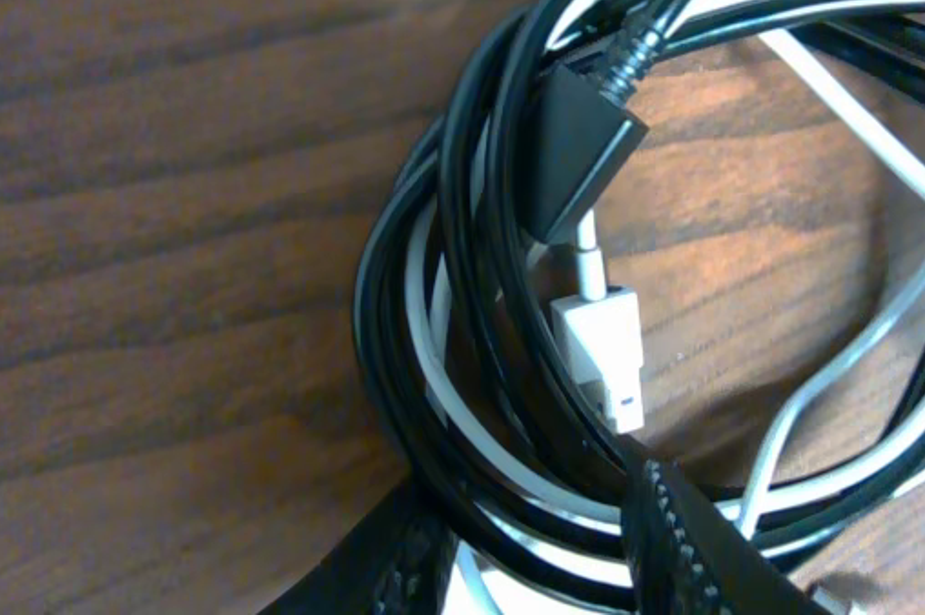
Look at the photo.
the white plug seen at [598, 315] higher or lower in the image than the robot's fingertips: Higher.
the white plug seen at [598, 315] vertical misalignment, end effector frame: Up 2.7 centimetres.
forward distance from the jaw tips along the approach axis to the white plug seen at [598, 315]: 1.1 centimetres.
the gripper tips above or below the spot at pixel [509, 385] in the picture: Below.
